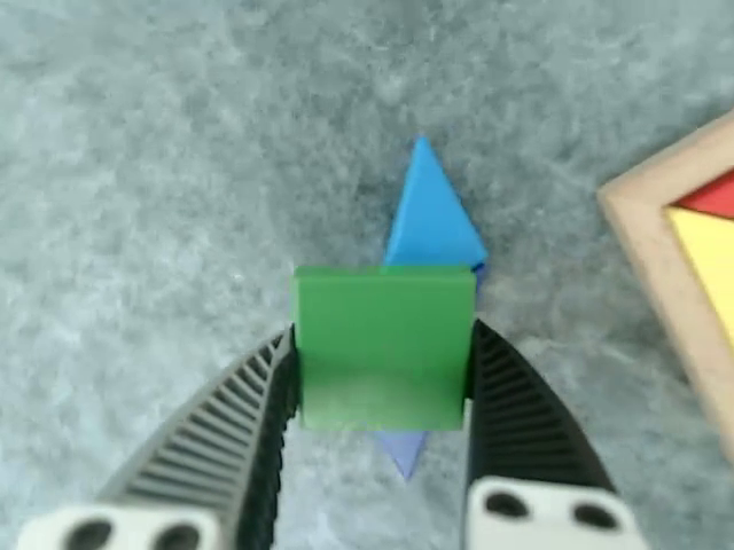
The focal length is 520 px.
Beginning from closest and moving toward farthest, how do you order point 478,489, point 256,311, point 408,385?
point 478,489 → point 408,385 → point 256,311

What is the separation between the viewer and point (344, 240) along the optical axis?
0.455 feet

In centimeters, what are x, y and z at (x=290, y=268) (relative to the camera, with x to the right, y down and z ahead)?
(-2.1, -0.2, 14.2)

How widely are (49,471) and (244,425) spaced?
0.114 meters

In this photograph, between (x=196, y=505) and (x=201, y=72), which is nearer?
(x=196, y=505)

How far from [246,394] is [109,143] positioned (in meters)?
0.081

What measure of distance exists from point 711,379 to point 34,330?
0.189 meters

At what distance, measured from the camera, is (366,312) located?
0.113 m

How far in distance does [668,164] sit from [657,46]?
0.028 metres

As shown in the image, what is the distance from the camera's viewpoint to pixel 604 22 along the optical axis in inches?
4.71

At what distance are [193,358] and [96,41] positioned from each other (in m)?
0.087

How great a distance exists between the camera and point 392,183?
0.134m

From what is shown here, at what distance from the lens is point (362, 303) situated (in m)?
0.113

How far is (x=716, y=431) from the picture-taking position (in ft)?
0.477

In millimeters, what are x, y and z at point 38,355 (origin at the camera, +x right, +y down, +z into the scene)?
(-97, 24, 155)

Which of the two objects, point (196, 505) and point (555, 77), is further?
point (555, 77)

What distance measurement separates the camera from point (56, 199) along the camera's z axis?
0.141m

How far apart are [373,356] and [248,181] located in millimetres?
58

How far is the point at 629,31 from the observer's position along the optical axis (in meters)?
0.120

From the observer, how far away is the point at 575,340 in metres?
0.143

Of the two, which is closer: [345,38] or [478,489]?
[478,489]

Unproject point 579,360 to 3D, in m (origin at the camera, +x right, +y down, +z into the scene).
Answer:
(0.060, 0.023, 0.145)

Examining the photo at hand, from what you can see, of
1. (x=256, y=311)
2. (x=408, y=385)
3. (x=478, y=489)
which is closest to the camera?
(x=478, y=489)
